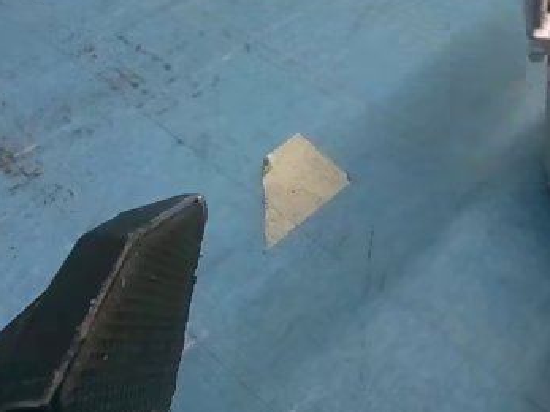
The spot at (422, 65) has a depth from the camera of 7.3 in.
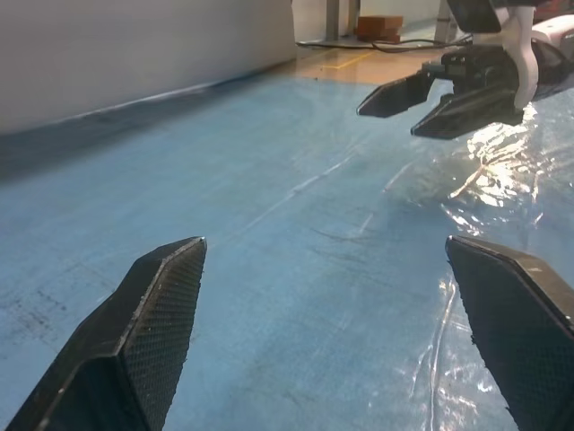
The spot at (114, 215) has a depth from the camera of 10.9 in.
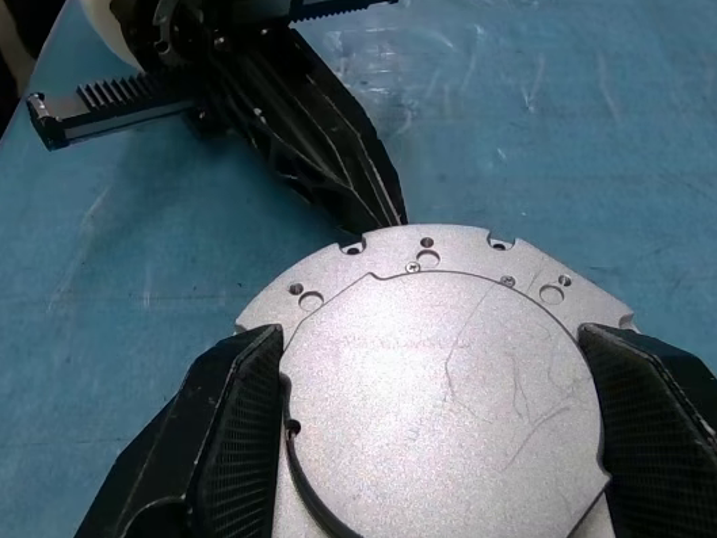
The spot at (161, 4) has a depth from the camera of 6.1 in.
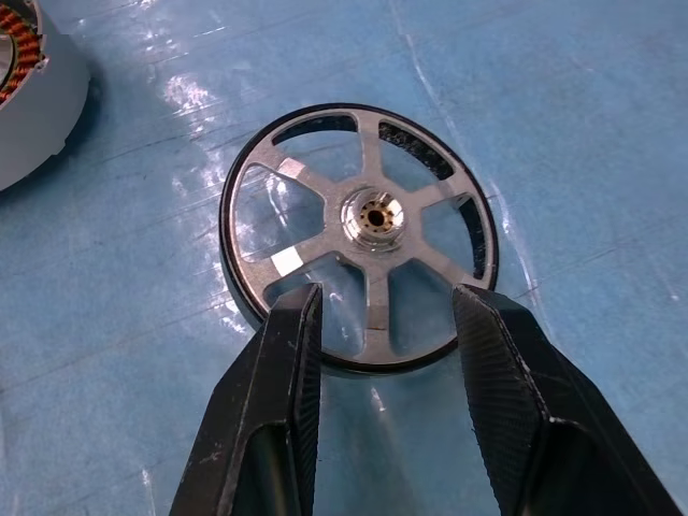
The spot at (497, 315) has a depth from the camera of 3.0 in.
